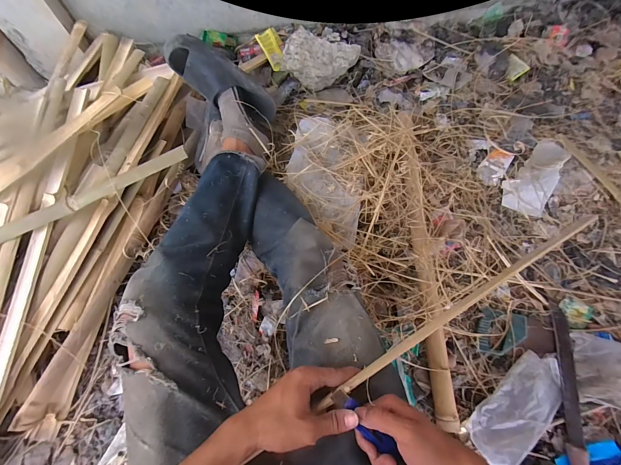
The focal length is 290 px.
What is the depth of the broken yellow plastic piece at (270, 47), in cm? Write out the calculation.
Endpoints: (259, 33), (280, 70)
Physical size ~ 14.0 cm
Size in pixels = sqrt((280 - 259)**2 + (70 - 33)**2) = 43 px
Depth = focal length * physical size / size in pixels = 290 * 14.0 / 43 = 94.4 cm
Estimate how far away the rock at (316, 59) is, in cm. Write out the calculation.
Endpoints: (286, 40), (346, 72)
Physical size ~ 22.3 cm
Size in pixels = sqrt((346 - 286)**2 + (72 - 40)**2) = 68 px
Depth = focal length * physical size / size in pixels = 290 * 22.3 / 68 = 95.1 cm
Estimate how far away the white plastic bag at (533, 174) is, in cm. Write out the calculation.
Endpoints: (552, 140), (517, 211)
Physical size ~ 22.2 cm
Size in pixels = sqrt((552 - 517)**2 + (211 - 140)**2) = 79 px
Depth = focal length * physical size / size in pixels = 290 * 22.2 / 79 = 81.5 cm
